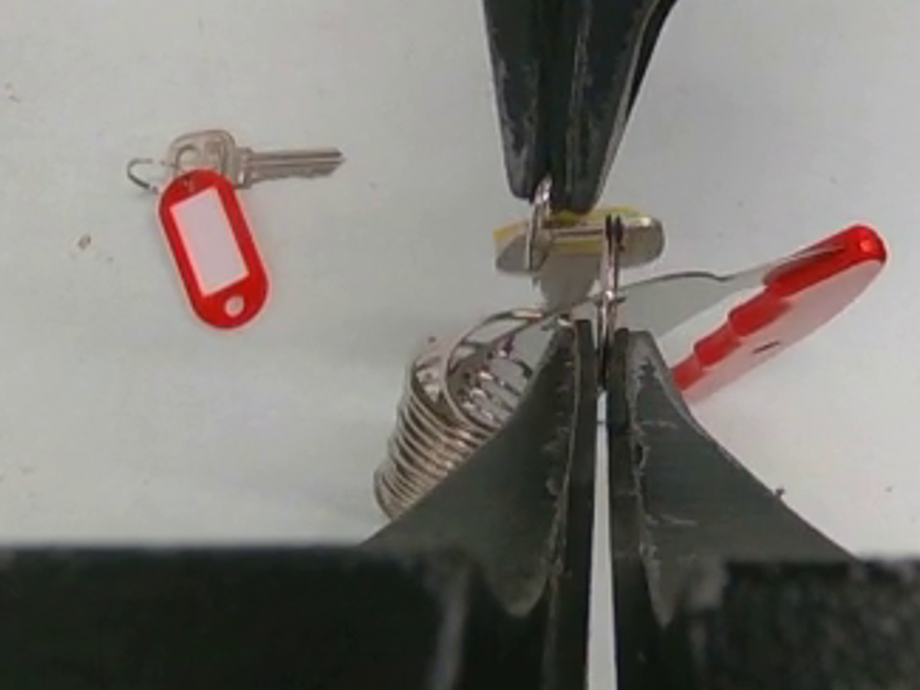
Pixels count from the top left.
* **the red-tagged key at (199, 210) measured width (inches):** 1
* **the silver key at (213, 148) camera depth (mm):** 324
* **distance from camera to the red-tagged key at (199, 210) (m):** 0.31
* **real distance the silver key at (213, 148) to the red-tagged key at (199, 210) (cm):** 2
